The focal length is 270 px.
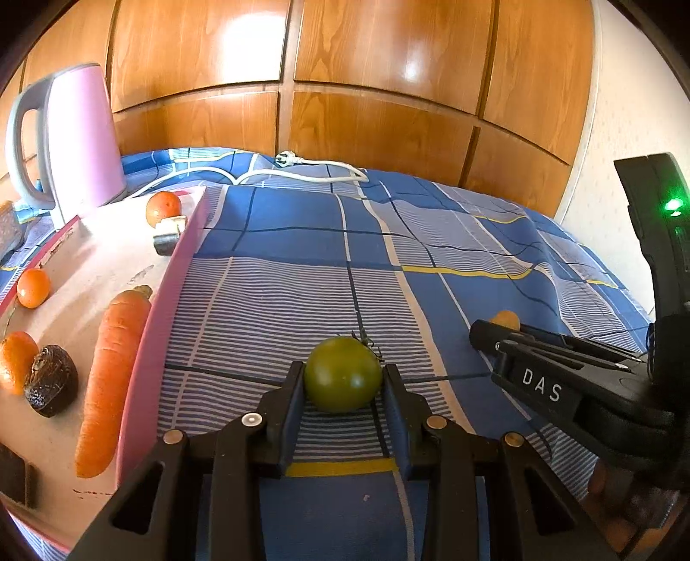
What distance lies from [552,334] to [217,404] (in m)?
0.196

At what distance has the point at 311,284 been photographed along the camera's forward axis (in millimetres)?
186

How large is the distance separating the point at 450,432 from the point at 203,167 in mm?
472

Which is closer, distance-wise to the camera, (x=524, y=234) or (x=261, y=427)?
(x=261, y=427)

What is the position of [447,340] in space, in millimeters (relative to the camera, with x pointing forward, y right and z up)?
(159, 67, -26)

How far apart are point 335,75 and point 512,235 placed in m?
0.397

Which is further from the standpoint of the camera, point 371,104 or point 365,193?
point 371,104

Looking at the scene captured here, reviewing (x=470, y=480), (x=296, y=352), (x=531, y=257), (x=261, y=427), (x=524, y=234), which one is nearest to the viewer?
(x=470, y=480)

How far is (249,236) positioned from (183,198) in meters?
0.095

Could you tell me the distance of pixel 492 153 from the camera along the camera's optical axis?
46.1 centimetres

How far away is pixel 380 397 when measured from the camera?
0.120 m

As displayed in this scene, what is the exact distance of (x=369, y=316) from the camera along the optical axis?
0.168 meters

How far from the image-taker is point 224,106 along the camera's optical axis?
0.344 metres

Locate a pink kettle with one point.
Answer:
(82,143)

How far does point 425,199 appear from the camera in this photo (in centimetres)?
36.9

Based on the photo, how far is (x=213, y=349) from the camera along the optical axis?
0.422 ft

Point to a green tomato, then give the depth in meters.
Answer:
(342, 374), 0.102 meters

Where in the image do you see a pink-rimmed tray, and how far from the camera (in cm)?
[172, 276], 13.2 cm

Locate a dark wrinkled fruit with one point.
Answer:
(50,380)

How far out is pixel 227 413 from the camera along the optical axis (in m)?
0.103

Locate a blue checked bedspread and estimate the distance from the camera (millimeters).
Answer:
[431,241], 270 millimeters

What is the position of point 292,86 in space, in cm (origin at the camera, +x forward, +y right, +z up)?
(34.9, -8.9, 37.7)

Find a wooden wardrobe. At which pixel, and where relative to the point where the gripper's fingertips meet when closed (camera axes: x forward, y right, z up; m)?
(380, 77), offset (0.218, 0.067, 0.435)
